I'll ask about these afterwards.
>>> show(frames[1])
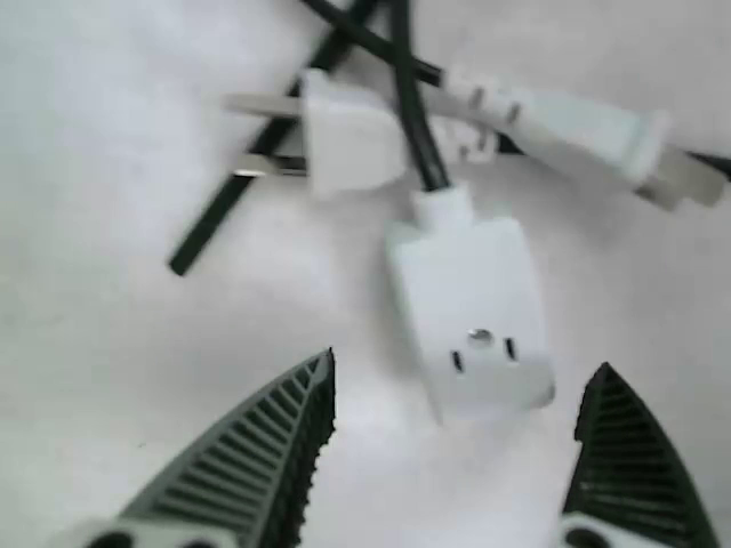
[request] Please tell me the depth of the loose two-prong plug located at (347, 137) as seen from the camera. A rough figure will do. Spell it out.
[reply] ten centimetres
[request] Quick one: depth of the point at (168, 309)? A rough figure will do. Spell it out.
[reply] thirteen centimetres
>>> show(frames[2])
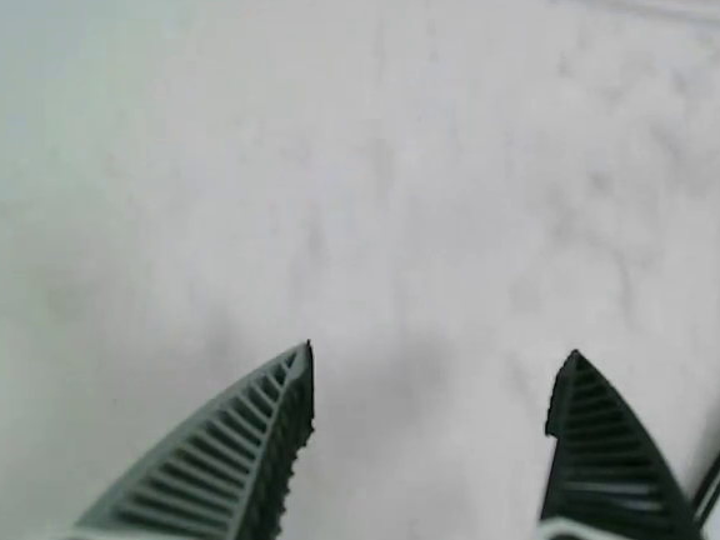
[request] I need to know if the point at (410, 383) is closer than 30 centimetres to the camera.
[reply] yep
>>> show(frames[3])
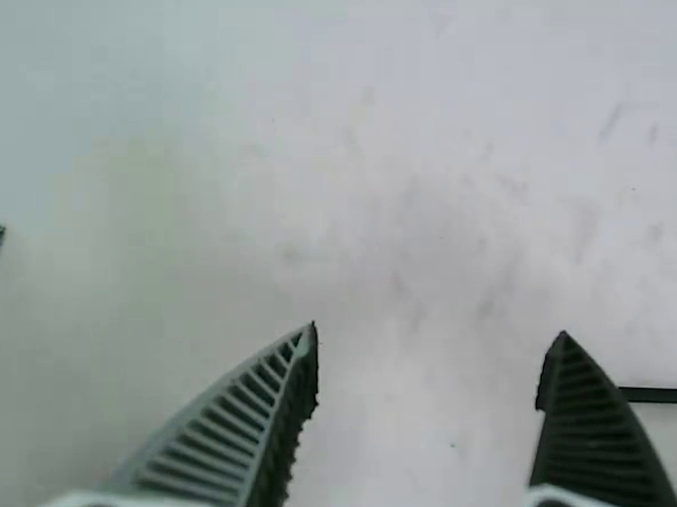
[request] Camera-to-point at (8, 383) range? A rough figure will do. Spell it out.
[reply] seventeen centimetres
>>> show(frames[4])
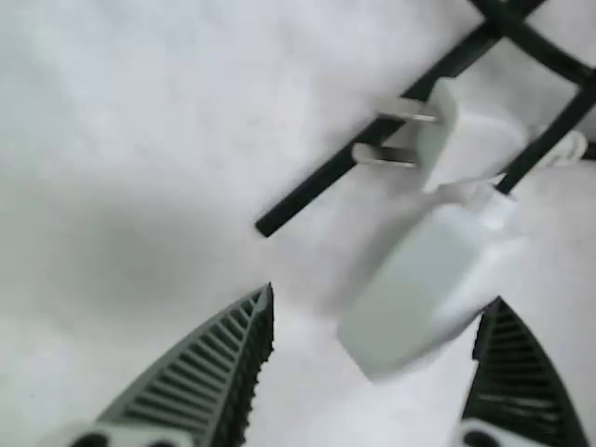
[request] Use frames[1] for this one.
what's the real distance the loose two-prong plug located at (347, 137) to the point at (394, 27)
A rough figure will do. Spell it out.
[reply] two centimetres
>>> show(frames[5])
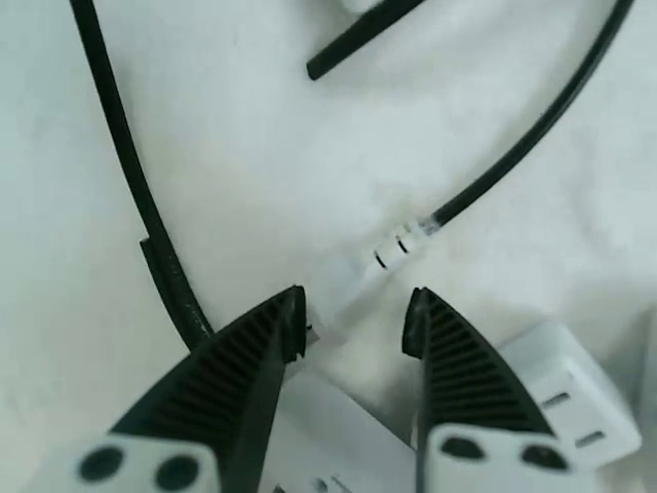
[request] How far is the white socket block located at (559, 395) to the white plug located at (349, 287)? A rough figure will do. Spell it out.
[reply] six centimetres
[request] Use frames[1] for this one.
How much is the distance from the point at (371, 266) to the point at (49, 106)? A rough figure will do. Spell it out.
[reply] seven centimetres
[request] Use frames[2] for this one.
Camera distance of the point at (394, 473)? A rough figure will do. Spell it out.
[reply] fourteen centimetres
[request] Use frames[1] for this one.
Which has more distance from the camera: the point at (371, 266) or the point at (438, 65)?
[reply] the point at (371, 266)
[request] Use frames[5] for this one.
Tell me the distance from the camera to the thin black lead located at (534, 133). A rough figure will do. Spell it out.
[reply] eleven centimetres
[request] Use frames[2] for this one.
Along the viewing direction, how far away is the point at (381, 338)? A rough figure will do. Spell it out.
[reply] fifteen centimetres
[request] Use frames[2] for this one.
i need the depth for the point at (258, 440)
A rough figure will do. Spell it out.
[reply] ten centimetres
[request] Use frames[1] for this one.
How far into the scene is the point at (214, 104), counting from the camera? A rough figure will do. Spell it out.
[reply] ten centimetres
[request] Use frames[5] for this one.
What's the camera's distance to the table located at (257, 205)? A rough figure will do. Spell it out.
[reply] fourteen centimetres
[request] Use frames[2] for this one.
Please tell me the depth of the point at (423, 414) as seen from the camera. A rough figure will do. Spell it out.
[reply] fourteen centimetres
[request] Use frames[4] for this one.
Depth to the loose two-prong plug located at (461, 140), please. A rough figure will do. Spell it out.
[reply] ten centimetres
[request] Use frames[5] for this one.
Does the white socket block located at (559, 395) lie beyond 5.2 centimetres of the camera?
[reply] yep
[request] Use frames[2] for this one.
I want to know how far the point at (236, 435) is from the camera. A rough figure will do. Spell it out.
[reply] ten centimetres
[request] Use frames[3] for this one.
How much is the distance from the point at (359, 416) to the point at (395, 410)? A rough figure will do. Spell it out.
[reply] one centimetre
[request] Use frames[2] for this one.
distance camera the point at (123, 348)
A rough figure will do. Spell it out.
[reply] fifteen centimetres
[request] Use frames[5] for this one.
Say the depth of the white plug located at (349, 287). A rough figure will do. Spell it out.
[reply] fourteen centimetres
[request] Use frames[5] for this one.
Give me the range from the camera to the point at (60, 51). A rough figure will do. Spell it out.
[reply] fifteen centimetres
